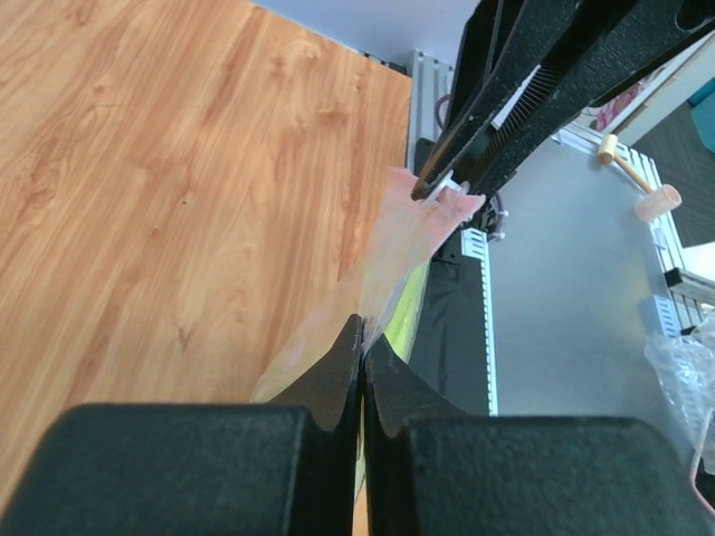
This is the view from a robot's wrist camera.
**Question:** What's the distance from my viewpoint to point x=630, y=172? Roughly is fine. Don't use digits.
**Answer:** eighty-four centimetres

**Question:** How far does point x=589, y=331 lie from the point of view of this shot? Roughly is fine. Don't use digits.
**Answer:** sixty-one centimetres

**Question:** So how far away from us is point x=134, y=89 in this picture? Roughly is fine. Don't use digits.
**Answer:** forty-eight centimetres

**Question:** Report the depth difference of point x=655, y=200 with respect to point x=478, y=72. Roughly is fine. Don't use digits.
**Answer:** sixty-three centimetres

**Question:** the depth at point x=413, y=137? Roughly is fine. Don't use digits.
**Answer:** sixty-four centimetres

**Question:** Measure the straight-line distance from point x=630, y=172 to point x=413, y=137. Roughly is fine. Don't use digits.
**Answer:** forty-nine centimetres

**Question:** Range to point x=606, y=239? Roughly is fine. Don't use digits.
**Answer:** seventy-three centimetres

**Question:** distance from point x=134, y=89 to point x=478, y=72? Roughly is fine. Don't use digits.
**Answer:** forty-six centimetres

